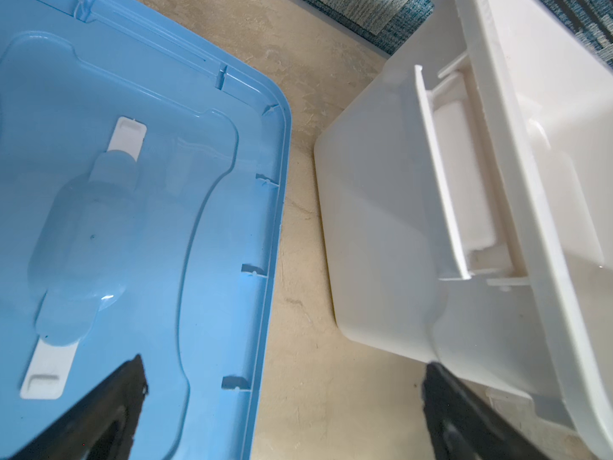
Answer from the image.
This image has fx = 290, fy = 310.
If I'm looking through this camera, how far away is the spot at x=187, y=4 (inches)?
about 10 inches
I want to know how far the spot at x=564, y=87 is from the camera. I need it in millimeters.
about 298 millimeters
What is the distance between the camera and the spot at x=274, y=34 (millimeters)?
about 296 millimeters
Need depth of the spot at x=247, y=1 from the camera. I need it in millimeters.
about 285 millimeters
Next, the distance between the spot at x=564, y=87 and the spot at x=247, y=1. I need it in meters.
about 0.33 meters
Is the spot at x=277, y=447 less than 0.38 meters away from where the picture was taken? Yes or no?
yes
